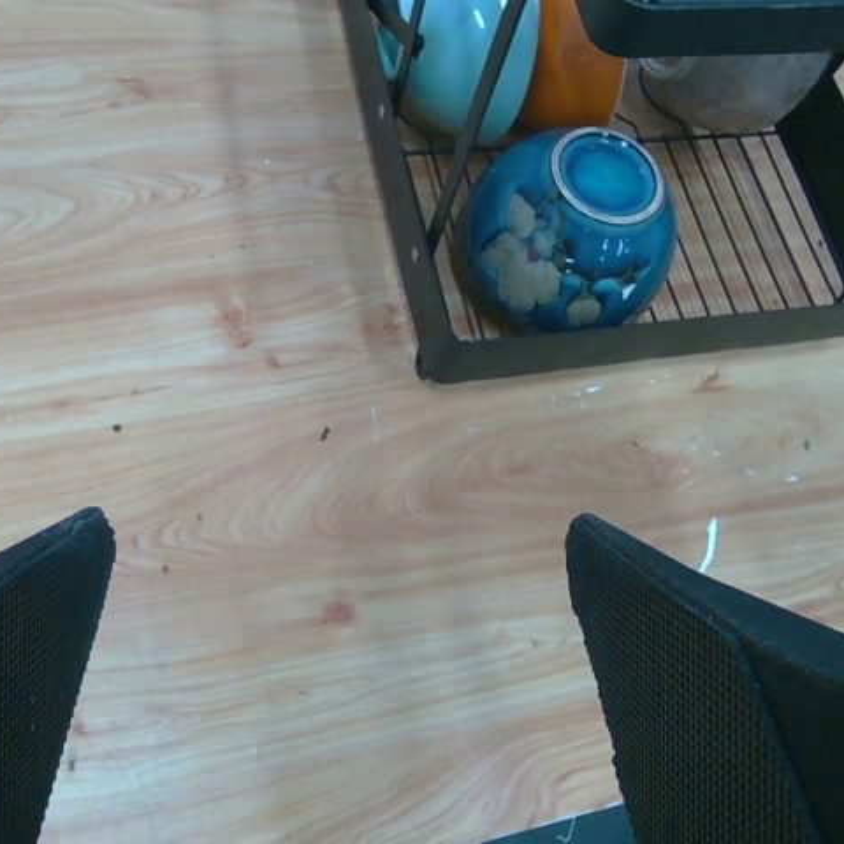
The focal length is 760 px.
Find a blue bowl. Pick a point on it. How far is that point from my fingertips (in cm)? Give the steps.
Where the fingertips would meet: at (337, 524), depth ~ 14.9 cm
Blue bowl: at (567, 215), depth ~ 37.3 cm
Ahead = object depth - fingertip depth = 37.3 - 14.9 = 22.4 cm
Right of the fingertips ~ 11.2 cm
Down from the fingertips ~ -12.4 cm
Distance = sqrt(ahead**2 + right**2 + down**2) = sqrt(22.4**2 + 11.2**2 + (-12.4)**2) = 27.9 cm
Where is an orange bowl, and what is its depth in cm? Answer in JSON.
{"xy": [577, 74], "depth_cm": 41.6}
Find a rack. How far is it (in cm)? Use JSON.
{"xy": [795, 271], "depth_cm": 49.2}
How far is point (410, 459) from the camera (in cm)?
41.3
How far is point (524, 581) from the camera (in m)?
0.395
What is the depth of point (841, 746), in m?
0.068
